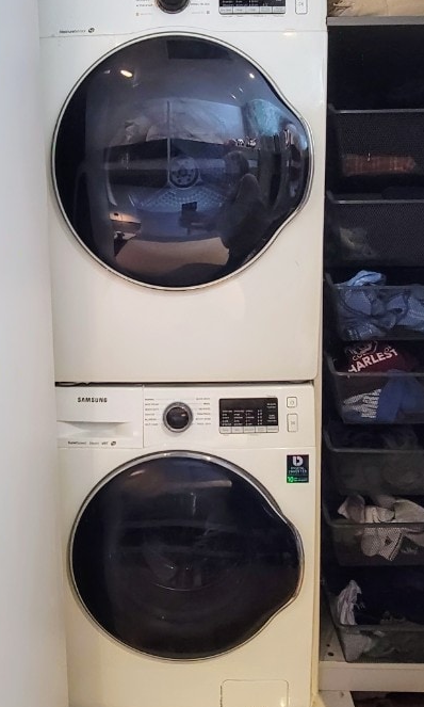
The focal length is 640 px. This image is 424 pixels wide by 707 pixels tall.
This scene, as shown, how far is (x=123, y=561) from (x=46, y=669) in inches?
10.2

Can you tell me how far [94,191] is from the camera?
3.84 feet

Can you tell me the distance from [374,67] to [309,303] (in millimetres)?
590

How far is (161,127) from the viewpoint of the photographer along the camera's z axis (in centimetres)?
115

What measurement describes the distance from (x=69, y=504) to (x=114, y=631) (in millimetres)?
281

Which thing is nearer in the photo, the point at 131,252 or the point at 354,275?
the point at 131,252

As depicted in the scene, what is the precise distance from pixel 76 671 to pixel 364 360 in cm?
87

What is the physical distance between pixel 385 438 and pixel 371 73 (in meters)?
0.81

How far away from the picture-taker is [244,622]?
1273mm

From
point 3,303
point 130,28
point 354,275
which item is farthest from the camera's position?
point 354,275

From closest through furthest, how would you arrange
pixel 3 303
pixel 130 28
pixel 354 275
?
1. pixel 3 303
2. pixel 130 28
3. pixel 354 275

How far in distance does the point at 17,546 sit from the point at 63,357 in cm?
42

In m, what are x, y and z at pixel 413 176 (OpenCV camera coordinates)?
(0.41, -0.36, 1.32)

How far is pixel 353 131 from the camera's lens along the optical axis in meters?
1.23

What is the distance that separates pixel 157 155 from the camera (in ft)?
3.79

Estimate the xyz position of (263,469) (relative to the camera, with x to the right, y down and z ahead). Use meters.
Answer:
(0.10, 0.23, 1.24)

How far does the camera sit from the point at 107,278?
1199 millimetres

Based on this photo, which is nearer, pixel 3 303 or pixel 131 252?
pixel 3 303

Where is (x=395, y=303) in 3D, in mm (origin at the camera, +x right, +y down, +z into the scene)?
(364, -99, 1272)

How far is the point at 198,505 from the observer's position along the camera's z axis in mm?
1249

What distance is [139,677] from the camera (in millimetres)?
1305

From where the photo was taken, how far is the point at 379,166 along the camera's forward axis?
4.17 feet
